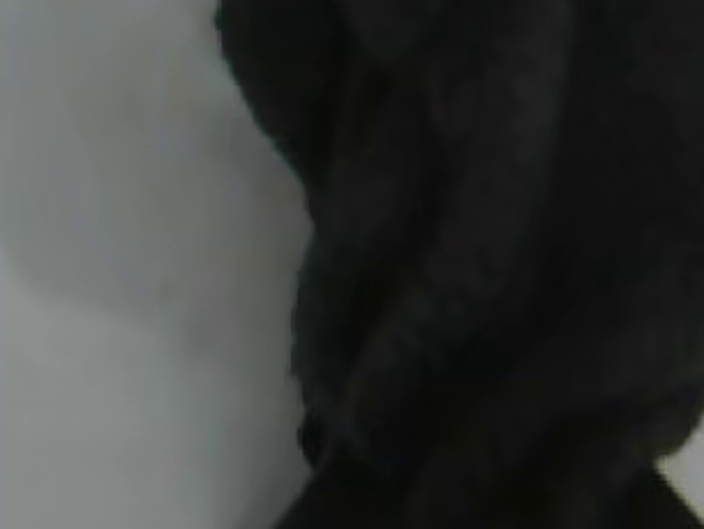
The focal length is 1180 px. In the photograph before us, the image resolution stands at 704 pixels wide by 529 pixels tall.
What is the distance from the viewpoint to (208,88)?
0.437 feet

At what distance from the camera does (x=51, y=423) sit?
14.3 centimetres

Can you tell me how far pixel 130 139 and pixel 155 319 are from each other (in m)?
0.021

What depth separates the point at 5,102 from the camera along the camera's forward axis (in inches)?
5.38

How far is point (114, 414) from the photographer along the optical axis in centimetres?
14.1

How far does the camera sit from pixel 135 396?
141mm

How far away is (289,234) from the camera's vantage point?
5.31 inches

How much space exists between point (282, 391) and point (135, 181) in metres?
0.029

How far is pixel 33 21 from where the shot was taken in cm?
13.4

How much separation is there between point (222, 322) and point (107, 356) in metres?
0.014

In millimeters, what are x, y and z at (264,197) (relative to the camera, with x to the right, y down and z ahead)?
(-10, -8, 135)

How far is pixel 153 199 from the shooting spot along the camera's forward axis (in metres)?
0.137

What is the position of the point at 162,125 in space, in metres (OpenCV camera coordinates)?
(-0.021, -0.016, 0.135)

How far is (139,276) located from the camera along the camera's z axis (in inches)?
5.45

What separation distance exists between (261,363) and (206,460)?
13 millimetres

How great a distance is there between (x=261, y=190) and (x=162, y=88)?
1.6 centimetres

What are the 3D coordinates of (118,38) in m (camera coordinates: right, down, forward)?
(-0.026, -0.025, 0.133)
